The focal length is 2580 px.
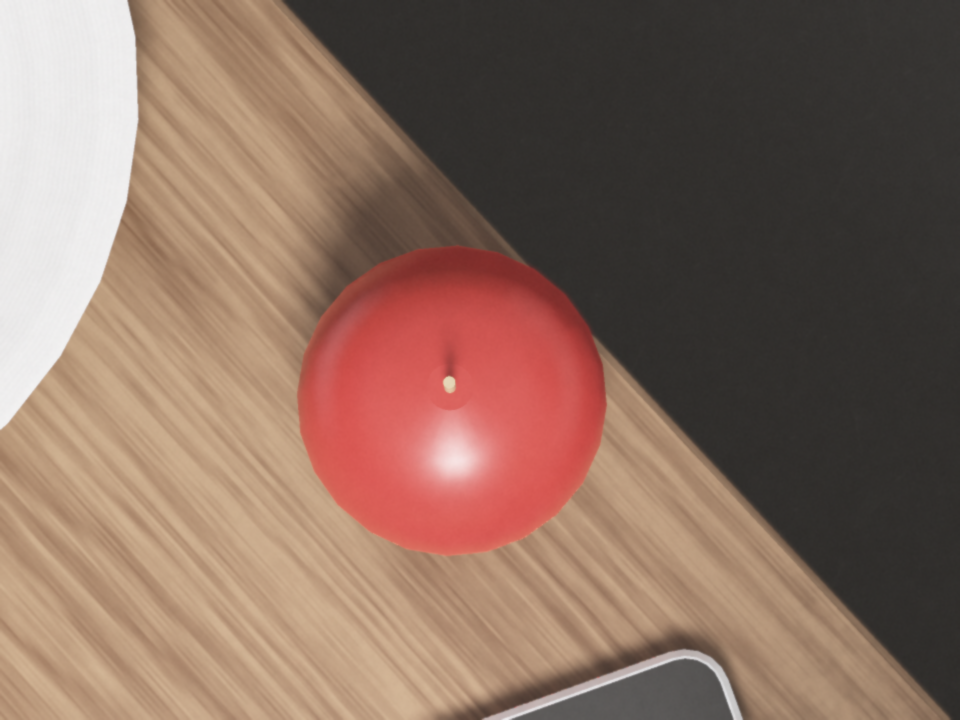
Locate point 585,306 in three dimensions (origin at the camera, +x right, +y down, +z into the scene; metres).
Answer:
(0.063, -0.032, 1.536)

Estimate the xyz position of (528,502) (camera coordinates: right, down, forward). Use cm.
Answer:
(1.1, 3.1, 56.7)

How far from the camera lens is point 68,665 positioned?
0.614 meters

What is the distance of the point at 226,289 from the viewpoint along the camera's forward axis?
62.4 centimetres

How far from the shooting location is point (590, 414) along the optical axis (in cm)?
57.2

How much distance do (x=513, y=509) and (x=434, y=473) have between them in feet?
0.068

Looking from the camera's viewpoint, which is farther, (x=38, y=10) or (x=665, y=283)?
(x=665, y=283)

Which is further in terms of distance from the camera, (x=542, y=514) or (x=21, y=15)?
(x=21, y=15)

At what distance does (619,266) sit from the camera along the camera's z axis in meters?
1.538

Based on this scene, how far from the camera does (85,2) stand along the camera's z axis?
61.1cm

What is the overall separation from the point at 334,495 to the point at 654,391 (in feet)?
3.153

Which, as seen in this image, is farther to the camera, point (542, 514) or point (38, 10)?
point (38, 10)

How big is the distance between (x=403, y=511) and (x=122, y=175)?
0.109 metres

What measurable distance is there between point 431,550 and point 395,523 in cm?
1.4

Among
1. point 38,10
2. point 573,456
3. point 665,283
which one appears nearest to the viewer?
point 573,456

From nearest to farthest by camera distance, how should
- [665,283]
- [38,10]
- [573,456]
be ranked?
[573,456] < [38,10] < [665,283]

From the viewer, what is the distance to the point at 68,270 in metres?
0.603

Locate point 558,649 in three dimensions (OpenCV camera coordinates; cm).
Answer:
(1.9, 6.9, 61.4)

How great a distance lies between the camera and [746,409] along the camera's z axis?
152.9 cm

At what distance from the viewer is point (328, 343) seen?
0.571m

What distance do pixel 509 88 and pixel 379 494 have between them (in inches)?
39.57

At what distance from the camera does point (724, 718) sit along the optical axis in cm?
60.4

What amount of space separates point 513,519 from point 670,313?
0.974 m
